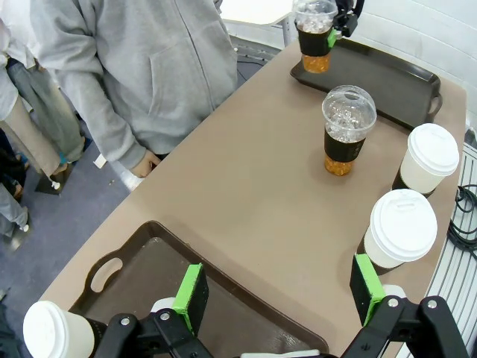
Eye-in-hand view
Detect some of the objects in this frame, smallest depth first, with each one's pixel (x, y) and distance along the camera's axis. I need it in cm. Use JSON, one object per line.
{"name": "white paper cup", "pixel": [50, 331], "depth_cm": 24.5}
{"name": "white paper cup", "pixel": [402, 228], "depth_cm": 26.5}
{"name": "white paper cup", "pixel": [431, 155], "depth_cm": 30.8}
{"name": "brown serving tray", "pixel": [235, 322], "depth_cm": 38.7}
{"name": "brown serving tray", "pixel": [405, 93], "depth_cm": 59.9}

